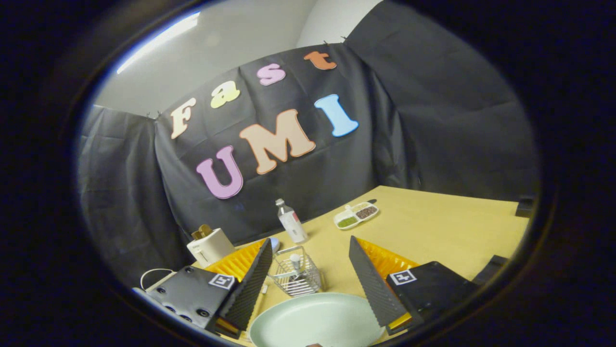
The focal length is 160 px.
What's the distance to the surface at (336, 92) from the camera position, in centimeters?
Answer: ~83.4 centimetres
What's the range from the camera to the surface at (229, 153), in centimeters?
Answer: ~84.8 centimetres
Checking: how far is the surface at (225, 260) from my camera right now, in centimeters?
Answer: ~9.3 centimetres
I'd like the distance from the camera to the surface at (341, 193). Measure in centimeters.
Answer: ~84.6 centimetres
